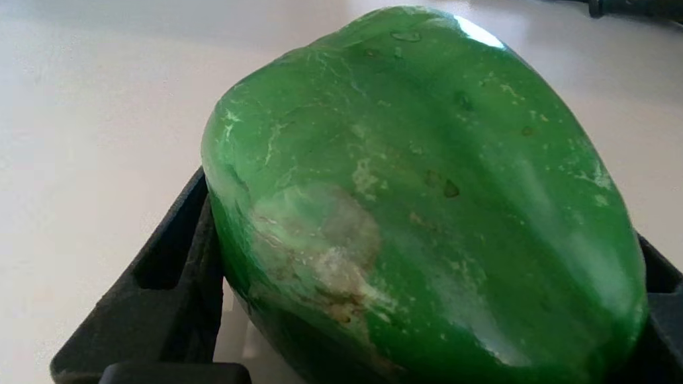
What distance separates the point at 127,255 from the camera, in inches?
6
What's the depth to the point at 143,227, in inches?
7
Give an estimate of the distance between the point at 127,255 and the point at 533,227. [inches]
6
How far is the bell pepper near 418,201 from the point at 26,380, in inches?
6
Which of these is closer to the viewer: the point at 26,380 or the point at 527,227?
point at 527,227
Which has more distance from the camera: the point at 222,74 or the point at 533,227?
point at 222,74
